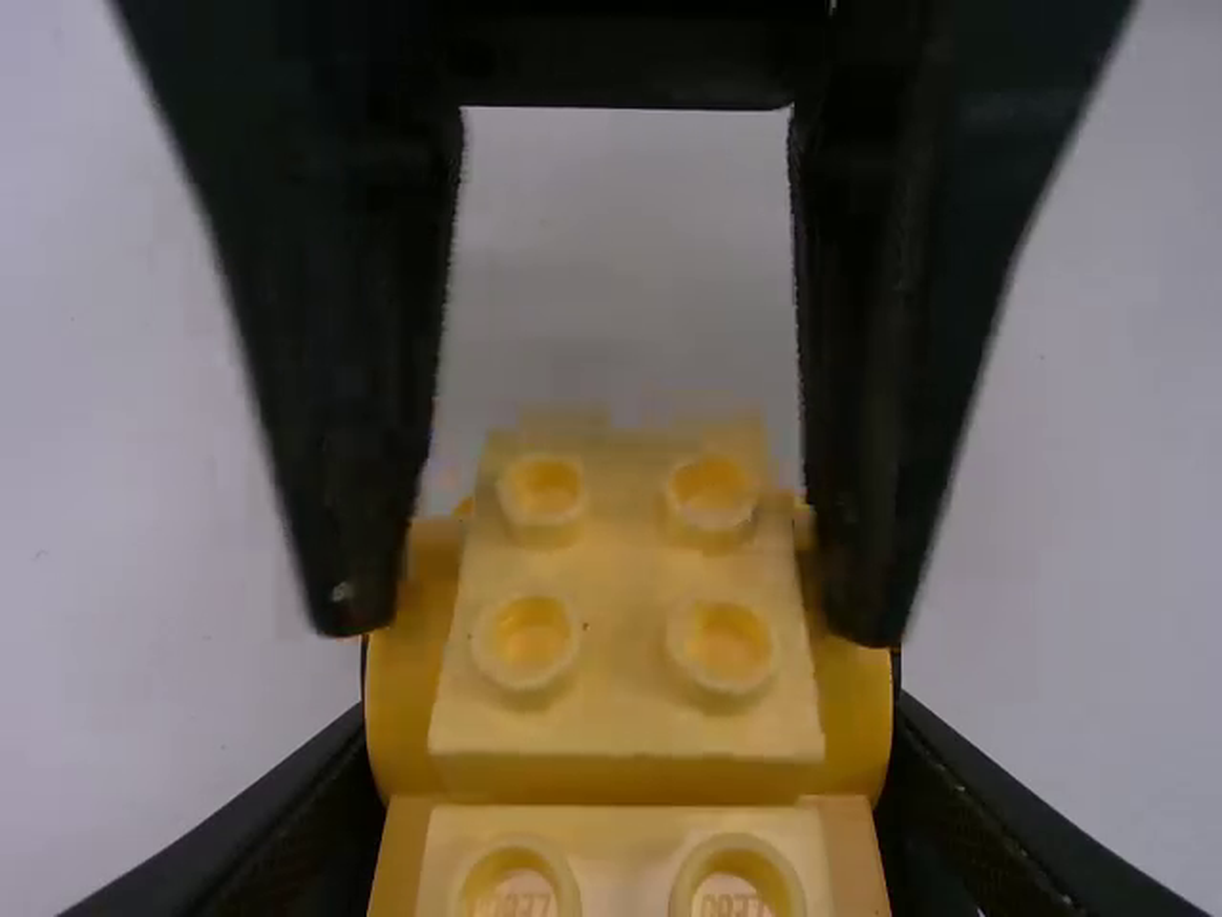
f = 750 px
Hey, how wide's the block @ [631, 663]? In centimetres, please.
3.3
